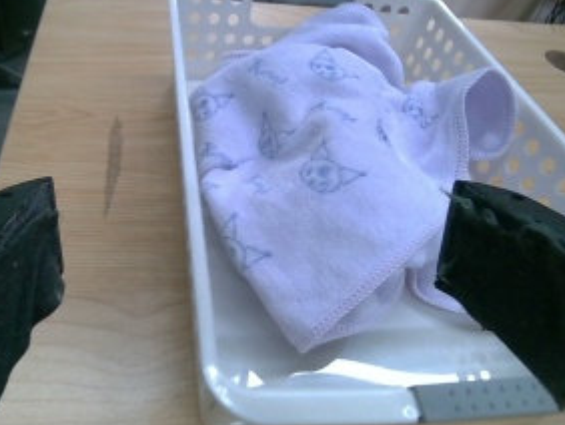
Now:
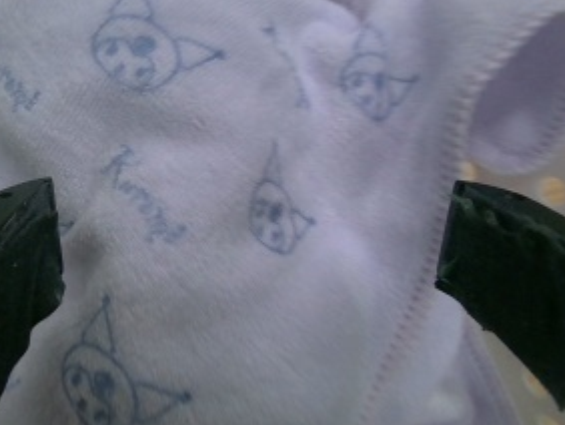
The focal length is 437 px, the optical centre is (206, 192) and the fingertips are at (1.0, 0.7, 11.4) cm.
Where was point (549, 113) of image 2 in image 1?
[502, 127]
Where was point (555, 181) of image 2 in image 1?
[512, 158]
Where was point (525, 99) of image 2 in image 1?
[490, 126]
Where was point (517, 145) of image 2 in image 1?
[491, 146]
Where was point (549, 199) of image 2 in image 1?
[510, 169]
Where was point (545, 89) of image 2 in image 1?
[497, 119]
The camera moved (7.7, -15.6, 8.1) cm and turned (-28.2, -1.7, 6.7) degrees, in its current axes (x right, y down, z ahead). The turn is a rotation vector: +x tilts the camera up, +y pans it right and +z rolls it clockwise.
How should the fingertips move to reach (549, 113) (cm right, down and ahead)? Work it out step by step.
Match in image 1: (502, 127)
Lens distortion: small
Corrected for the turn = (502, 127) rotated by (28.2, 1.7, -6.7) degrees = (576, -189)
Parallax in y = -189 - 113 = -302 px
Pixels from centre = -189 - 192 = -381 px
Depth = (focal length * move down - pixels from centre * move ahead) / parallax = (437 * (-15.6) - (-381) * 8.1) / (-302) = (-6817.2 - (-3086.1)) / (-302) = -3731.1 / (-302) = 12.4 cm
Right of the camera ≈ 9.9 cm
Down from the camera ≈ -2.3 cm
Offset = (right, down, depth) - fingertips = (9.9, -2.3, 12.4) - (1.0, 0.7, 11.4) = (8.9, -3.0, 1.0) cm
Would closing now pinch that exact spot? no
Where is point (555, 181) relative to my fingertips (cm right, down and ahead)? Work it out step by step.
Match in image 1: (512, 158)
Lens distortion: small
Corrected for the turn = (512, 158) rotated by (28.2, 1.7, -6.7) degrees = (579, -142)
Parallax in y = -142 - 181 = -323 px
Pixels from centre = -142 - 192 = -334 px
Depth = (focal length * move down - pixels from centre * move ahead) / parallax = (437 * (-15.6) - (-334) * 8.1) / (-323) = (-6817.2 - (-2705.4)) / (-323) = -4111.8 / (-323) = 12.7 cm
Right of the camera ≈ 10.3 cm
Down from the camera ≈ -0.3 cm
Offset = (right, down, depth) - fingertips = (10.3, -0.3, 12.7) - (1.0, 0.7, 11.4) = (9.3, -1.0, 1.3) cm
Would closing now pinch that exact spot? no
